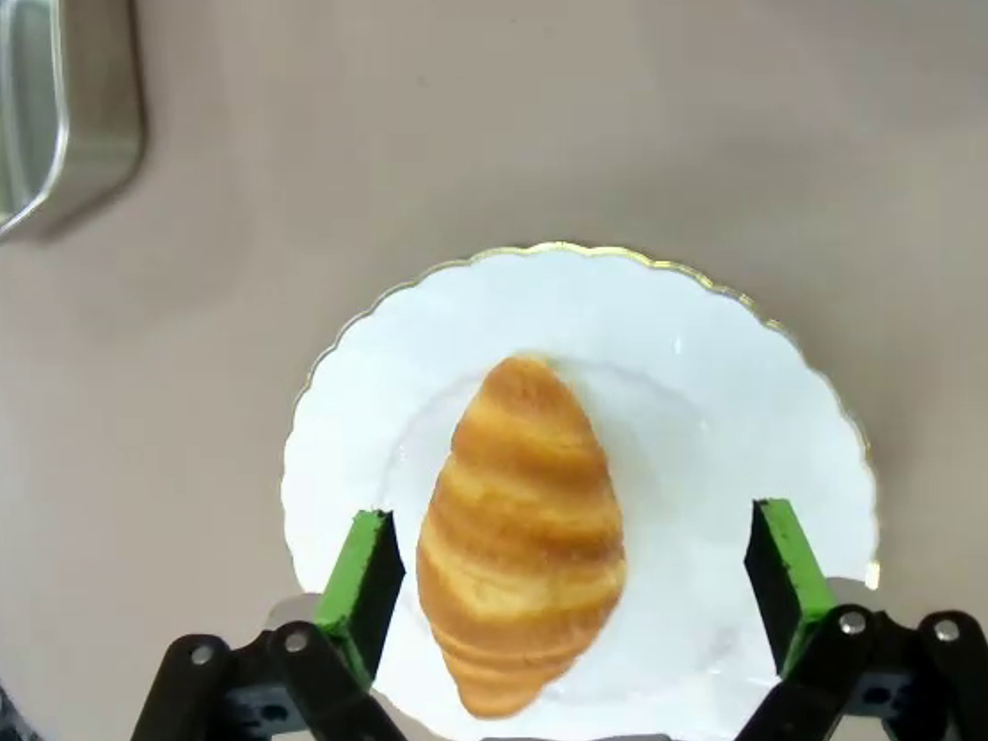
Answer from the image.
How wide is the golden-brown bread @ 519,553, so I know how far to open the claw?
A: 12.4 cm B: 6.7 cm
B
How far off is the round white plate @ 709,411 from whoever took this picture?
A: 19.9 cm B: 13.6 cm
A
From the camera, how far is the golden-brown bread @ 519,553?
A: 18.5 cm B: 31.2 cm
A
